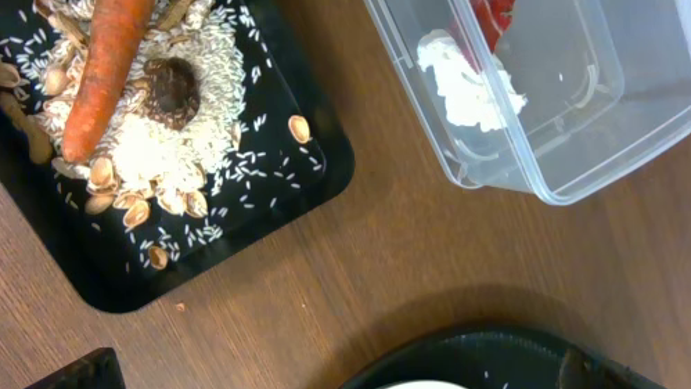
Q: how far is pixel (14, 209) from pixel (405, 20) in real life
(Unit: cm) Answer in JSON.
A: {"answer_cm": 29.2}
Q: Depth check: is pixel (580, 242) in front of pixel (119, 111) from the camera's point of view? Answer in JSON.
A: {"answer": false}
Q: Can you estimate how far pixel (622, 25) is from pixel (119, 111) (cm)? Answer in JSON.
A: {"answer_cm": 38.5}
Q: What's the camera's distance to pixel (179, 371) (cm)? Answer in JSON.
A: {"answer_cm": 31.1}
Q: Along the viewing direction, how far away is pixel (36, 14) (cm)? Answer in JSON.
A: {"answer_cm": 27.4}
